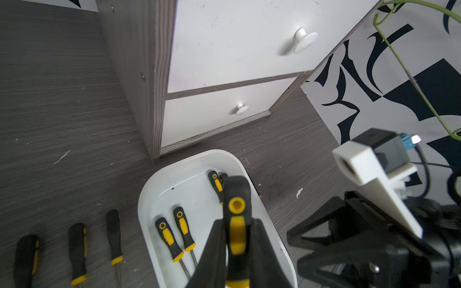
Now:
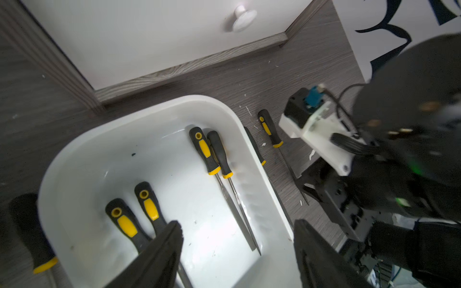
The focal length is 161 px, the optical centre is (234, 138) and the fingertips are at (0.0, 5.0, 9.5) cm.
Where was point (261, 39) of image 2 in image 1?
[253, 115]
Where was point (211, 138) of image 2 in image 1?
[223, 178]
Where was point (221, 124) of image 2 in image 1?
[230, 169]
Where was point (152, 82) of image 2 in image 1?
[188, 143]
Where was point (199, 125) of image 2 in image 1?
[215, 169]
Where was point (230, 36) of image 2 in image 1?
[234, 116]
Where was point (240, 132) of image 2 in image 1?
[244, 175]
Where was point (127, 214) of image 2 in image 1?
[168, 228]
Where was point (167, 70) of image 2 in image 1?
[196, 136]
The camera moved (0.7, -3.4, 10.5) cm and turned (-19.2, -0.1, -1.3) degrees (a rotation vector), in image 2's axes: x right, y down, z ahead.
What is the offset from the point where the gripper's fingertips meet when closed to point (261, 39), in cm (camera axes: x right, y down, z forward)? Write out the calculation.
In image 1: (253, 115)
Lens distortion: small, but non-square pixels can throw off triangulation
Depth ≈ 26.1 cm
Right of the camera ≈ 4.3 cm
Down from the camera ≈ -15.1 cm
Offset = (right, down, depth) - fingertips = (4.3, -15.1, 26.1) - (0.0, 5.0, 9.5) = (4.3, -20.1, 16.6) cm
Would the fingertips close on that exact spot? no
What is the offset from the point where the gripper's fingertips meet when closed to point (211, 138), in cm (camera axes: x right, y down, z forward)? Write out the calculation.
In image 1: (223, 178)
Lens distortion: small, but non-square pixels can throw off triangulation
Depth ≈ 19.9 cm
Right of the camera = (x - centre x) * depth / focal length = (211 - 234) * 19.9 / 161 = -2.8 cm
Down from the camera = (y - centre y) * depth / focal length = (138 - 138) * 19.9 / 161 = 0.0 cm
Offset = (right, down, depth) - fingertips = (-2.8, 0.0, 19.9) - (0.0, 5.0, 9.5) = (-2.8, -5.0, 10.4) cm
Would the fingertips close on that exact spot? no
